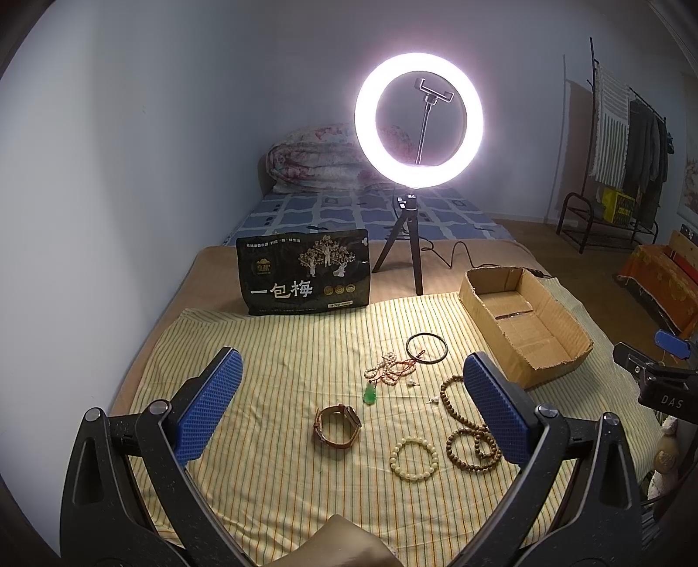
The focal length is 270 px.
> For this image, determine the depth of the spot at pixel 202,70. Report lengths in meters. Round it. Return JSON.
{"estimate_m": 0.52}
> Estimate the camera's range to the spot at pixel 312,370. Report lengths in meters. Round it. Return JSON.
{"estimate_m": 0.38}
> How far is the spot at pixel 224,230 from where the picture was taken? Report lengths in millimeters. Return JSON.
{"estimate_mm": 833}
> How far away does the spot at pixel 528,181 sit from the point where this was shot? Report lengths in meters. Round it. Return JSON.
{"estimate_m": 1.67}
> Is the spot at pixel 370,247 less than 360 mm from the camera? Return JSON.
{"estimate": false}
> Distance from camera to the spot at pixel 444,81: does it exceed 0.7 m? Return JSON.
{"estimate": false}
